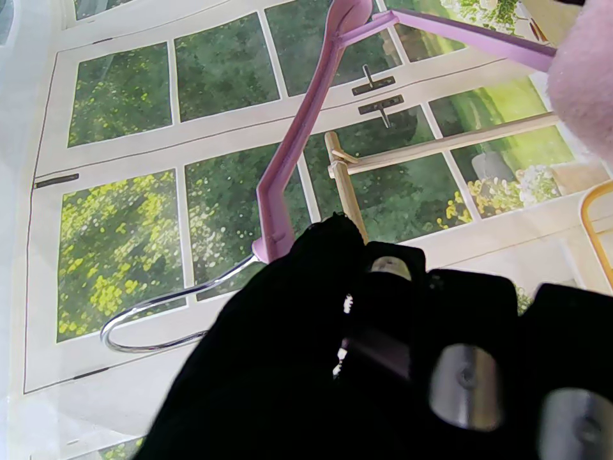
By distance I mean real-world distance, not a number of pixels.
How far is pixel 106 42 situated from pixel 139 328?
55.8cm

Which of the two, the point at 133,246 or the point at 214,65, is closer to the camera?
the point at 133,246

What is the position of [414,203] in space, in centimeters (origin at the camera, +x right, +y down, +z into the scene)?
(15.7, -3.9, 49.1)

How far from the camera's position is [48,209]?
0.551 m

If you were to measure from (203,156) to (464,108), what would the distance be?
42.2cm

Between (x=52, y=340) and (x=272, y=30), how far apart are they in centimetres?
59.0

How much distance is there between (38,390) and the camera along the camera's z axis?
0.449 meters

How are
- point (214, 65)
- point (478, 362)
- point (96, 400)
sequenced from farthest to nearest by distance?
1. point (214, 65)
2. point (96, 400)
3. point (478, 362)

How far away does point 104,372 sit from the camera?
0.450 m

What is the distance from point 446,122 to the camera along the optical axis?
535 mm

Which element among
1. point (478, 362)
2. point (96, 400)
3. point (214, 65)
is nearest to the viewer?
point (478, 362)

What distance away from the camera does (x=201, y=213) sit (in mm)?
519

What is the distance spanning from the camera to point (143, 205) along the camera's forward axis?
21.13 inches

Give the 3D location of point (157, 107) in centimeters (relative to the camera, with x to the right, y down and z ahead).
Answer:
(-24.9, -20.6, 61.5)

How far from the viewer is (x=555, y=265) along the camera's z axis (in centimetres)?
44.9

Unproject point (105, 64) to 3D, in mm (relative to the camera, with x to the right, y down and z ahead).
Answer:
(-366, -303, 675)

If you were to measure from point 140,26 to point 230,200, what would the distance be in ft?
1.455

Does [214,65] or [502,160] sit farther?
[214,65]

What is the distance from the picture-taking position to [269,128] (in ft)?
1.862

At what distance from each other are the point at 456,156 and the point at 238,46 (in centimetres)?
43.3

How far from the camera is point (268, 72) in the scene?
61.3 cm

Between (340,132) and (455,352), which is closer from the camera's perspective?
(455,352)

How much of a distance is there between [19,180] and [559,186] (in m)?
0.821
